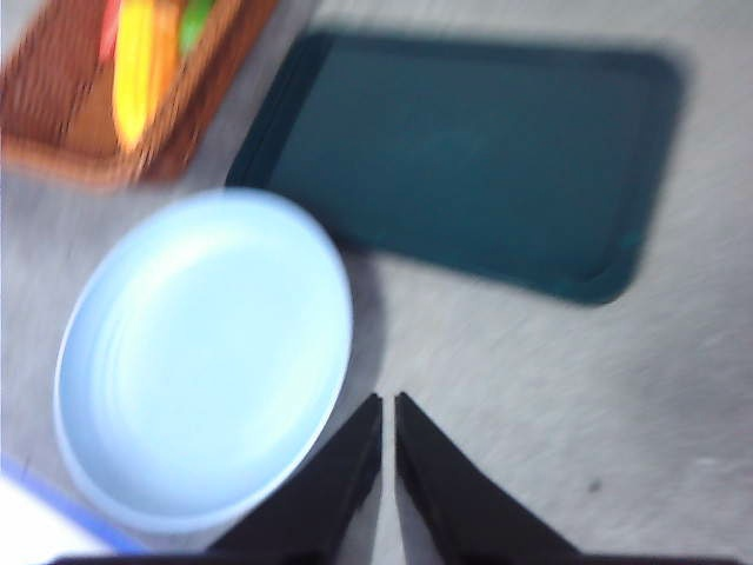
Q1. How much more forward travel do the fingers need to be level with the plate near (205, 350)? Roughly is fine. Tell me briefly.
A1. Roughly 194 millimetres ahead of the tips.

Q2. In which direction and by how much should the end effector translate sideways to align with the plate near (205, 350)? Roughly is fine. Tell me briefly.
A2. That's 115 millimetres left.

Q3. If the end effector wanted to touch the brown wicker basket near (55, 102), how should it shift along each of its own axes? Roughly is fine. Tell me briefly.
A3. Move 269 millimetres left, 50 millimetres up and 354 millimetres forward.

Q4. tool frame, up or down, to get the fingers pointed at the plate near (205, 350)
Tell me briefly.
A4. Go down.

